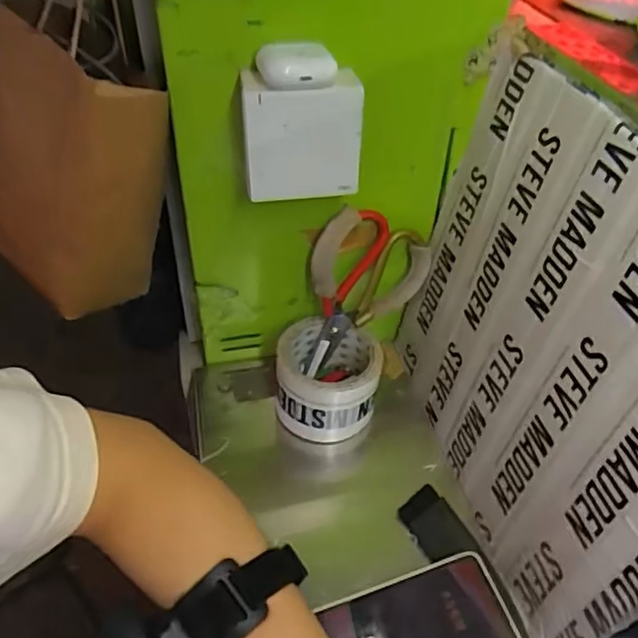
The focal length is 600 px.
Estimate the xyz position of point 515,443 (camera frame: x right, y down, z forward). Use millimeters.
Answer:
(150, 94, 453)

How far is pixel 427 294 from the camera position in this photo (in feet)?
1.886

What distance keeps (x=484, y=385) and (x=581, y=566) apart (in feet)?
0.496

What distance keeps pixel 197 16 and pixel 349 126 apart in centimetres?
12.6

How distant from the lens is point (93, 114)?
0.424m

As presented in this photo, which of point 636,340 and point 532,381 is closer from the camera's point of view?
point 636,340

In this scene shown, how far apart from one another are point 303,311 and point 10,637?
0.357 meters

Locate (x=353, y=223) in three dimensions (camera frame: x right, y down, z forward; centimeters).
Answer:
(3.1, -8.6, 52.9)

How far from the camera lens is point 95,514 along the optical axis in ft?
1.062

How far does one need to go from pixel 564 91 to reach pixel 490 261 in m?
0.143

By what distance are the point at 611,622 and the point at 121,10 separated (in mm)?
532

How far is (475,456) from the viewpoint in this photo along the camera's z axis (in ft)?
1.689

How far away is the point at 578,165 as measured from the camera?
1.251 ft

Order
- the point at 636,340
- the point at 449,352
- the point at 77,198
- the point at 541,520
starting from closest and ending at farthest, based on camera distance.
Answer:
the point at 636,340 < the point at 541,520 < the point at 77,198 < the point at 449,352

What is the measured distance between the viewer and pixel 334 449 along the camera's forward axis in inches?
22.65

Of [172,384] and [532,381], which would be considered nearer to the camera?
[532,381]

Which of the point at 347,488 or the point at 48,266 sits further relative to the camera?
the point at 347,488

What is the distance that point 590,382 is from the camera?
37.6 cm

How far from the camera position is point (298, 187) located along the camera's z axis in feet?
1.495

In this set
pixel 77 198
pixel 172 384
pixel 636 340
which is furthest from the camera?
pixel 172 384

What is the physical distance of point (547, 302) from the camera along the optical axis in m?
0.411

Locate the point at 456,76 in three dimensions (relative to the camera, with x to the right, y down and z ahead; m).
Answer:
(0.110, -0.192, 0.458)

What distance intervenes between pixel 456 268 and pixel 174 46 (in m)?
0.293
